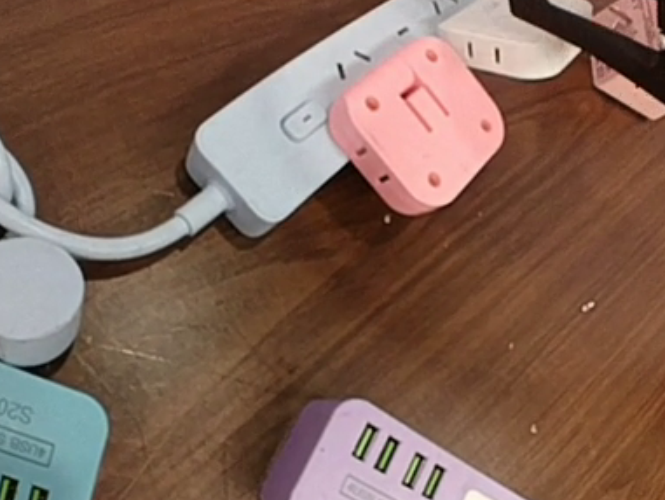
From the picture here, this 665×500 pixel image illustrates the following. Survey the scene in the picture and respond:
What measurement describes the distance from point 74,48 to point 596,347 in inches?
11.18

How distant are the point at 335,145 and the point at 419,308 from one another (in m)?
0.078

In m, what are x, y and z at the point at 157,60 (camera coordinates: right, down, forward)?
(-0.072, -0.077, 0.225)

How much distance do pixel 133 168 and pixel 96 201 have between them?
19 mm

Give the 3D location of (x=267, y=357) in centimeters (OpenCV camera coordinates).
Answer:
(-2.4, 3.9, 21.3)

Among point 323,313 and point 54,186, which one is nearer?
point 54,186

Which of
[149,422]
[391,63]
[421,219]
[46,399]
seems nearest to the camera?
[46,399]

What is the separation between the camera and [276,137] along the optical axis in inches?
8.13

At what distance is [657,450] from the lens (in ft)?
0.942

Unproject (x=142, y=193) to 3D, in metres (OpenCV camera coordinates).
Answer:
(-0.070, -0.022, 0.210)

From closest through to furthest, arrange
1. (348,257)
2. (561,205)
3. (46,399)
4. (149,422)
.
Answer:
(46,399), (149,422), (348,257), (561,205)

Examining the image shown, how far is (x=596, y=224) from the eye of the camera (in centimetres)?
30.7

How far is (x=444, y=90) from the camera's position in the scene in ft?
0.733

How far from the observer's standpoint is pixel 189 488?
0.620ft

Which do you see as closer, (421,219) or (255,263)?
(255,263)

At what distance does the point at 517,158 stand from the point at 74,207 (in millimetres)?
212

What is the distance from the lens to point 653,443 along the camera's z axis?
287 mm

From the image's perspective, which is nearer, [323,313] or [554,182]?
[323,313]

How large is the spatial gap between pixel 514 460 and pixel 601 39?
0.182m

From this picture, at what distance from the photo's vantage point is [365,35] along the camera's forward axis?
236mm

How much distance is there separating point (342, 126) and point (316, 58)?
3.6 centimetres

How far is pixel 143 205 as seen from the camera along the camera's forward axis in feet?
0.686

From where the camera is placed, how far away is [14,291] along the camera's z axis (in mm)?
152
